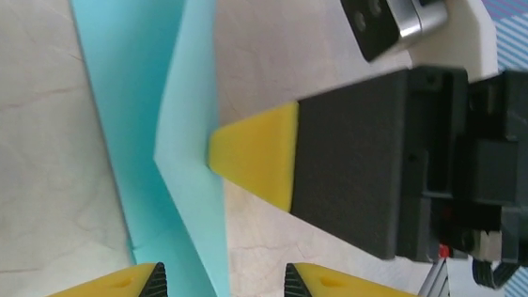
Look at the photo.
How much should the end effector move right or left, up or down, and forward or back to get to the paper at (x=130, y=27) in m? Answer: 0.037 to the left, then 0.049 up, then 0.084 forward
